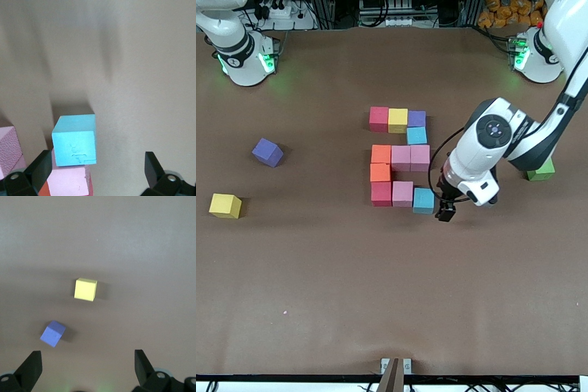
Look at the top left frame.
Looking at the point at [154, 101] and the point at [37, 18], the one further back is the point at [154, 101].
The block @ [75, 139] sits 0.210 m from the camera.
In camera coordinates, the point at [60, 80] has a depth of 0.260 m.
